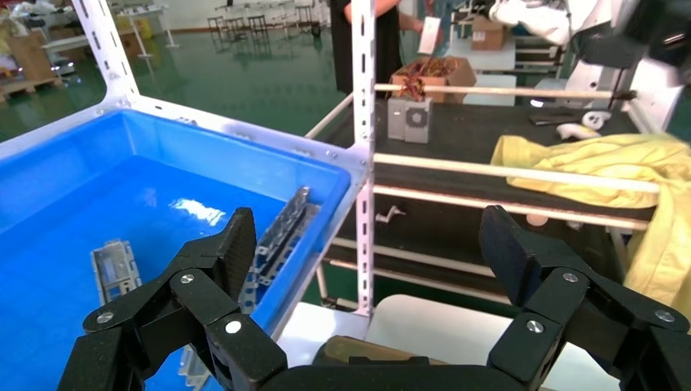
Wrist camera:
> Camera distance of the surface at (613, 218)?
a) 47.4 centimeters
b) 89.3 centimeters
b
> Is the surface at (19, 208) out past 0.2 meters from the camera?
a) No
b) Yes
b
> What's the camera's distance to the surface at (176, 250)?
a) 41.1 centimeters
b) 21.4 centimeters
a
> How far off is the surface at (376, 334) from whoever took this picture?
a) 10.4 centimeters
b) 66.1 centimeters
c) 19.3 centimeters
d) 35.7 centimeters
b
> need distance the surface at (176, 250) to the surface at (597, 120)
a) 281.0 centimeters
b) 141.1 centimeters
b
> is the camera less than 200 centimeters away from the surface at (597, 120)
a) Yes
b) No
a
